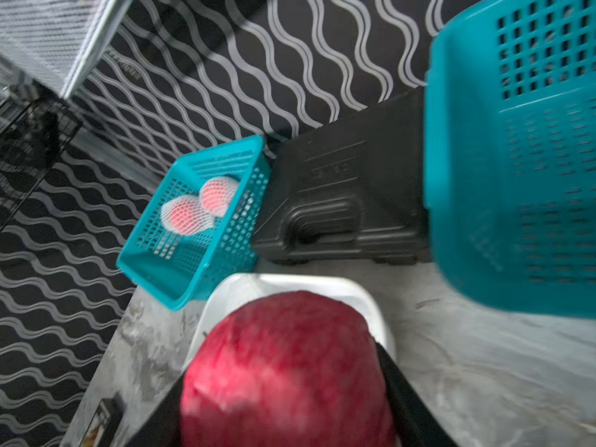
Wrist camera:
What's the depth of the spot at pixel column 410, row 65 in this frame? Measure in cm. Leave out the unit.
30.3
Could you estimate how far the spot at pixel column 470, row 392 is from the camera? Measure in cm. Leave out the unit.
19.8
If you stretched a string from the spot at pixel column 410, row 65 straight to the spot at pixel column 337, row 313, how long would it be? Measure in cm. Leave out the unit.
32.9
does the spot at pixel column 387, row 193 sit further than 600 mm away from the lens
nope
